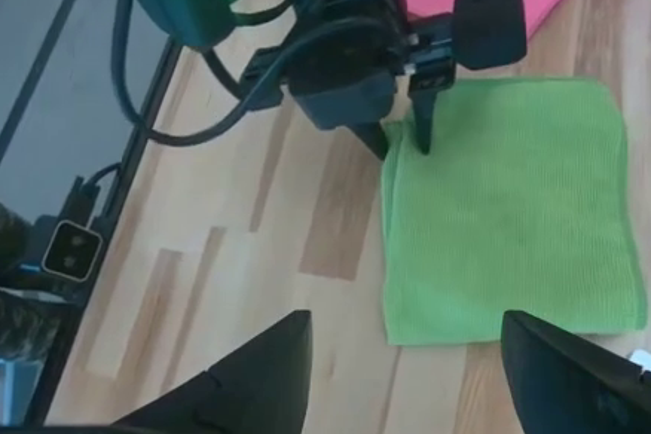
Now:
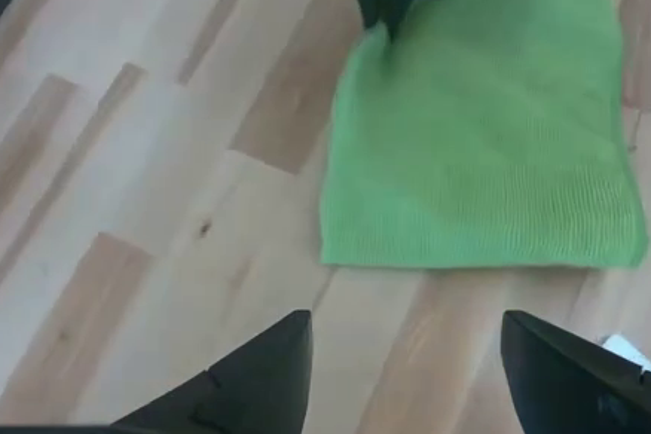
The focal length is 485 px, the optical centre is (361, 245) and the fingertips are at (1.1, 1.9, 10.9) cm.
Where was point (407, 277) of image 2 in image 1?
[457, 351]
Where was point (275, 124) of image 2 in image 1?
[328, 247]
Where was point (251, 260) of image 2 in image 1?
[336, 355]
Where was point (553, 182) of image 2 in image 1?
[567, 261]
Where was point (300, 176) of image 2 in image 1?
[356, 282]
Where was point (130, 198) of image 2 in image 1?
[237, 326]
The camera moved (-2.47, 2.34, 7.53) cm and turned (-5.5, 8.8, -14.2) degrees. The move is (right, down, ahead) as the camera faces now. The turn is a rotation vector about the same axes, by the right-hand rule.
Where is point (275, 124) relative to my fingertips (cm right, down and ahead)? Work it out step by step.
Match in image 1: (328, 247)
Lens distortion: small
Corrected for the turn = (328, 247) rotated by (5.5, -8.8, 14.2) degrees = (259, 182)
Disparity in y = 182 - 124 = 58 px
Pixels from centre = 182 - 245 = -63 px
Depth = (focal length · move down - pixels from centre · move ahead) / disparity = (485 · 2.34 - (-63) · 7.53) / 58 = (1134.9 - (-474.39)) / 58 = 1609.29 / 58 = 27.7 cm
Right of the camera = (x - centre x) · depth / focal length = (275 - 361) · 27.7 / 485 = -4.9 cm
Down from the camera = (y - centre y) · depth / focal length = (124 - 245) · 27.7 / 485 = -6.9 cm
From the fingertips = (right, down, depth) - fingertips = (-4.9, -6.9, 27.7) - (1.1, 1.9, 10.9) = (-6.0, -8.8, 16.8) cm
Between the fingers? no
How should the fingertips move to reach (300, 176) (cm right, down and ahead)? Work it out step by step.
Match in image 1: (356, 282)
Lens distortion: small
Corrected for the turn = (356, 282) rotated by (5.5, -8.8, 14.2) degrees = (278, 224)
Disparity in y = 224 - 176 = 48 px
Pixels from centre = 224 - 245 = -21 px
Depth = (focal length · move down - pixels from centre · move ahead) / disparity = (485 · 2.34 - (-21) · 7.53) / 48 = (1134.9 - (-158.13)) / 48 = 1293.03 / 48 = 26.9 cm
Right of the camera = (x - centre x) · depth / focal length = (300 - 361) · 26.9 / 485 = -3.4 cm
Down from the camera = (y - centre y) · depth / focal length = (176 - 245) · 26.9 / 485 = -3.8 cm
From the fingertips = (right, down, depth) - fingertips = (-3.4, -3.8, 26.9) - (1.1, 1.9, 10.9) = (-4.5, -5.7, 16.0) cm
Between the fingers? no
